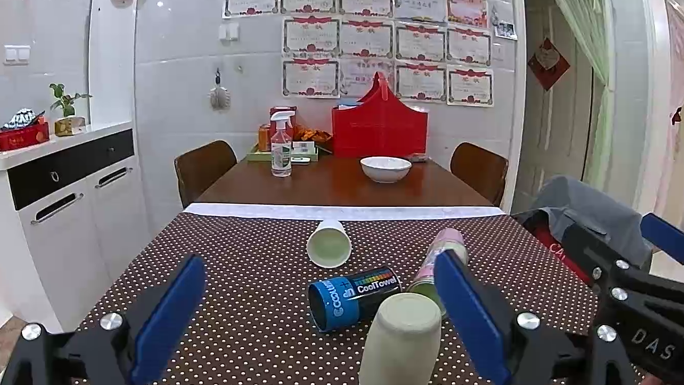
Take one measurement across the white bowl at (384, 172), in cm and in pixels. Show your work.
Real span ≈ 15.2 cm
Edge pixels: (362, 169), (409, 169)
Span in pixels = 409 - 362 = 47 px
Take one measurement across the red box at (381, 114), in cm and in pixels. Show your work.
Real span ≈ 42.3 cm
Edge pixels: (332, 115), (427, 114)
Span in pixels = √((427 - 332)² + (115 - 114)²) = 95 px
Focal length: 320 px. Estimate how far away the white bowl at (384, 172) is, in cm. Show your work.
Depth = focal length × real span / span in pixels = 320 × 15.2 / 47 = 103.5 cm
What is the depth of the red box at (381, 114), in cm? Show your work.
Depth = focal length × real span / span in pixels = 320 × 42.3 / 95 = 142.5 cm
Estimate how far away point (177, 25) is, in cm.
140.9
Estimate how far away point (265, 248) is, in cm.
58.6
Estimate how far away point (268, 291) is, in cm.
44.9
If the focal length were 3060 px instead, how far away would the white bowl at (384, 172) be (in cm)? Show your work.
Depth = focal length × real span / span in pixels = 3060 × 15.2 / 47 = 989.6 cm
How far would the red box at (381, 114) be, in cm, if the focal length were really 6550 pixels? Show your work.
Depth = focal length × real span / span in pixels = 6550 × 42.3 / 95 = 2916.5 cm
